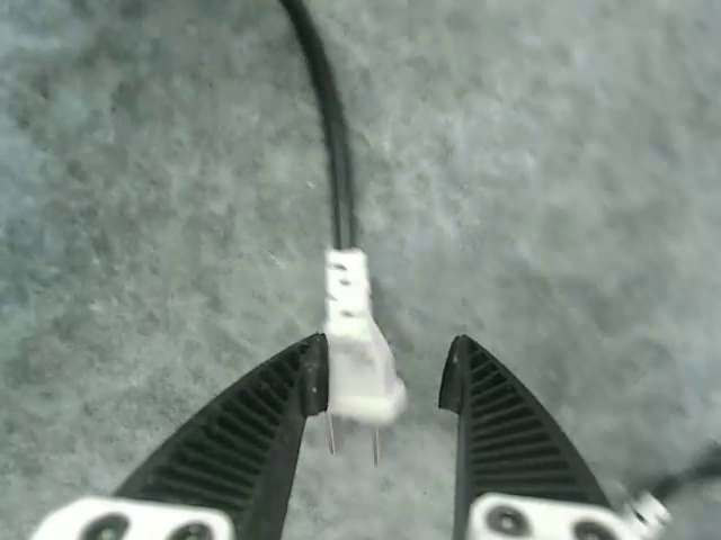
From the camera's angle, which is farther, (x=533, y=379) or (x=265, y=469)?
(x=533, y=379)

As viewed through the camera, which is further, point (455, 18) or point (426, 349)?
point (426, 349)

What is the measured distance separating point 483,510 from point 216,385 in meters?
0.08

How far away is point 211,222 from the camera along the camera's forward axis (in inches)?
4.59

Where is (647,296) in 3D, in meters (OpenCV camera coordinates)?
(0.067, 0.006, 0.125)

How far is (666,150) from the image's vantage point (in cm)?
11.4

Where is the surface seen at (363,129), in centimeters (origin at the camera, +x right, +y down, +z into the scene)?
(-0.2, -3.1, 11.1)

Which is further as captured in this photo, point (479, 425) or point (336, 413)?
point (336, 413)

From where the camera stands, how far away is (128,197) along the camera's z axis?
0.11 meters

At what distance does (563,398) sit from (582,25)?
89 mm

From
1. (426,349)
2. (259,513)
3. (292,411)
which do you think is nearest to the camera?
(259,513)

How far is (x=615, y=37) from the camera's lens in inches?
4.20

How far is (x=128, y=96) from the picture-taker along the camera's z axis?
10.8 centimetres

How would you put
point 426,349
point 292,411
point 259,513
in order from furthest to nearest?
point 426,349 > point 292,411 > point 259,513

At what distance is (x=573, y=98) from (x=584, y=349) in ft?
0.20

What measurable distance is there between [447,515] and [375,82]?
11.8 cm

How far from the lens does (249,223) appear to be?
117 millimetres

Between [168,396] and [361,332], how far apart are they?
0.06 metres

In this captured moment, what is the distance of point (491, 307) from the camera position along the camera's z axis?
0.12 m

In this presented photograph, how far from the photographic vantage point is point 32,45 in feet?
0.34

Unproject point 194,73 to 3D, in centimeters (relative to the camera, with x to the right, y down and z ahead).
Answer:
(-3.7, -4.1, 10.7)

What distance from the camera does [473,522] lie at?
0.07 m

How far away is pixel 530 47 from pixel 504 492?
0.09 m
